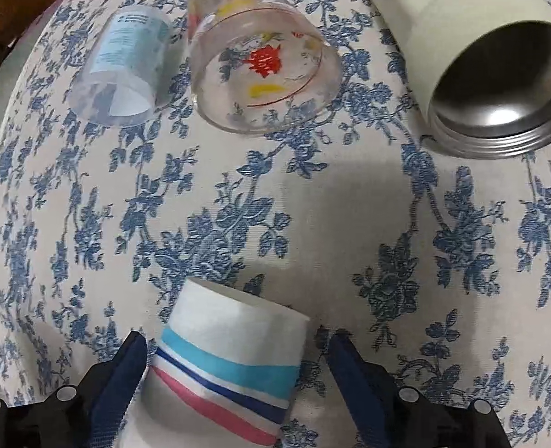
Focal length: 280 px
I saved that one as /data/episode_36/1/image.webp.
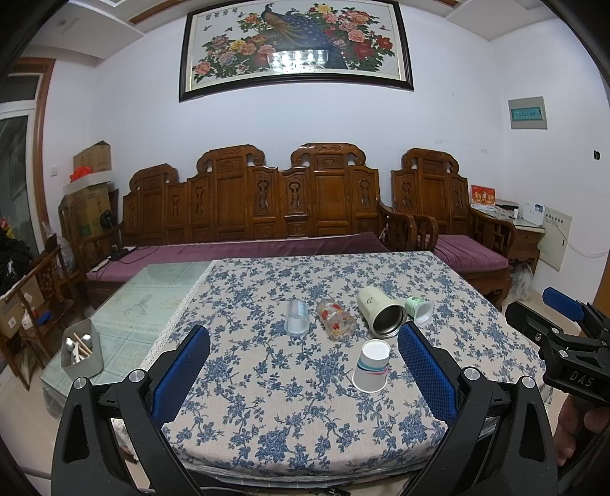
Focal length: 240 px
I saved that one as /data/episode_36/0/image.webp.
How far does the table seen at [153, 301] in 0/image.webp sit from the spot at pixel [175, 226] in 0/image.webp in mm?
1118
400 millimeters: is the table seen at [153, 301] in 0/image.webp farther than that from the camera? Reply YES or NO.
YES
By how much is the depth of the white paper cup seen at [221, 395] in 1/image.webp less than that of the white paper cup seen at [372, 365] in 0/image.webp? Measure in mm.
277
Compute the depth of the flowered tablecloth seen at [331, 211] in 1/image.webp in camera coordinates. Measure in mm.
131
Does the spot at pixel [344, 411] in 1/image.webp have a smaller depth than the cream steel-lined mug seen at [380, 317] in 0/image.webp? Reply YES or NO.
YES
